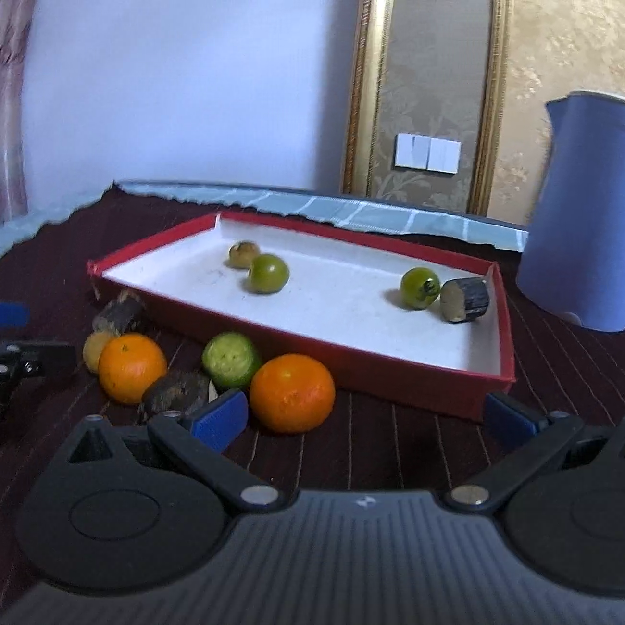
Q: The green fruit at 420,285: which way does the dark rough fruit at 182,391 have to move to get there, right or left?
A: Right
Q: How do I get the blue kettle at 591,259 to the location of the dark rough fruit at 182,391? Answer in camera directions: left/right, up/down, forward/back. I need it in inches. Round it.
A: Left by 12 inches, down by 3 inches, back by 5 inches
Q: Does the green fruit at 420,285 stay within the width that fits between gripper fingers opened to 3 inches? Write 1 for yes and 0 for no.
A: 1
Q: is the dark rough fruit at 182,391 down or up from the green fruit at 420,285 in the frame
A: Down
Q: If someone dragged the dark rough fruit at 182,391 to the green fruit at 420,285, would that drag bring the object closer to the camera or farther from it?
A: Farther
